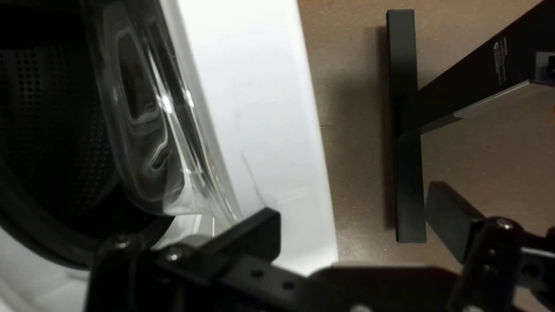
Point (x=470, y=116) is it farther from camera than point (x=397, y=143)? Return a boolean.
false

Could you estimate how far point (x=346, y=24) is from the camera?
88.4 centimeters

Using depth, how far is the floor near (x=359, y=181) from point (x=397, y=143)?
13.8 centimeters

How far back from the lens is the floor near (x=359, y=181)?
84.1 centimeters

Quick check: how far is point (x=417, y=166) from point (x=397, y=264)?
25.8 centimeters

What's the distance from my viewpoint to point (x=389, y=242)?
82.5 centimeters

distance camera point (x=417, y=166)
78.6 centimeters

